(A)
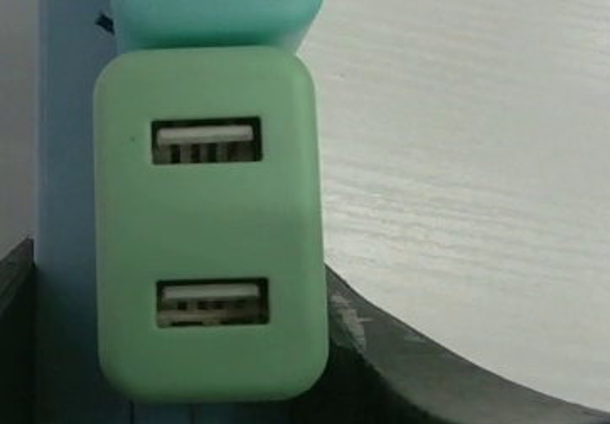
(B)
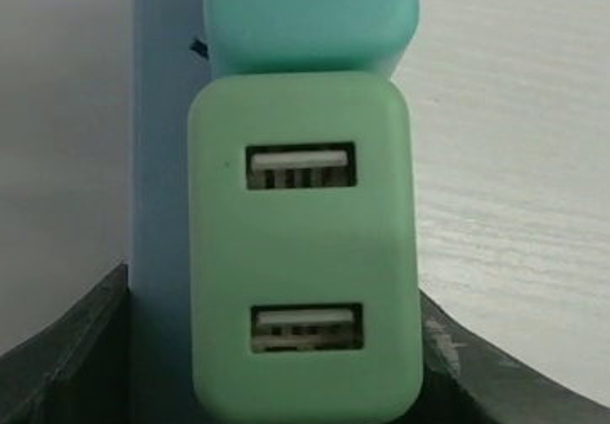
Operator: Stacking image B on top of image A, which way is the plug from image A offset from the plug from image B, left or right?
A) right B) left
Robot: B) left
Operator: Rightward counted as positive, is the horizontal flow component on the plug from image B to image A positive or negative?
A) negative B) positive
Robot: A) negative
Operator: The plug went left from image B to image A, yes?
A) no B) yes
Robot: B) yes
